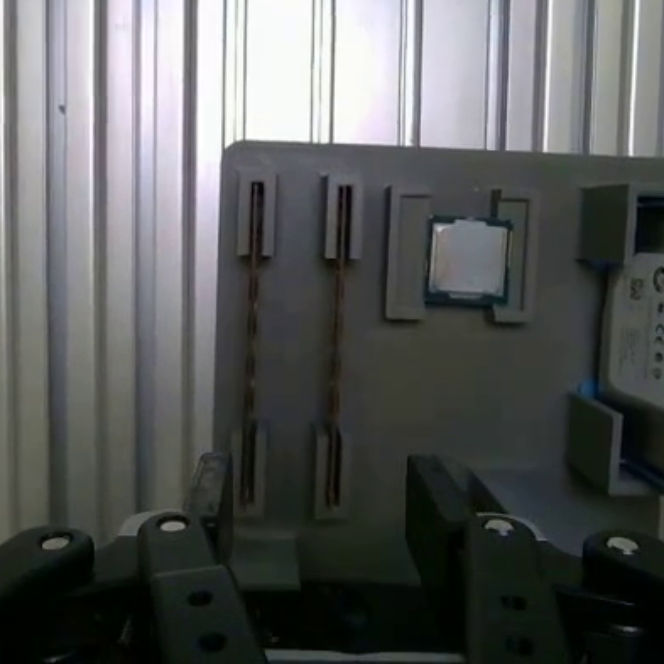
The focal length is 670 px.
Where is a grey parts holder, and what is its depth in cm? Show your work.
Location: (458, 384)
Opposite edges: (217, 358), (595, 372)
Apparent span = sqrt((595 - 217)^2 + (372 - 358)^2) = 378 px
Real span: about 17.0 cm
Depth = focal length * real span / apparent span = 670 * 17.0 / 378 = 30.1 cm
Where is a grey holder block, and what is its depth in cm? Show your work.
Location: (593, 440)
Opposite edges: (576, 393), (617, 495)
Apparent span = sqrt((617 - 576)^2 + (495 - 393)^2) = 110 px
Real span: about 4.5 cm
Depth = focal length * real span / apparent span = 670 * 4.5 / 110 = 27.4 cm
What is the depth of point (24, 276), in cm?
29.6
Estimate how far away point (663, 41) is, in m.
0.300
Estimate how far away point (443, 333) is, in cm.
29.5
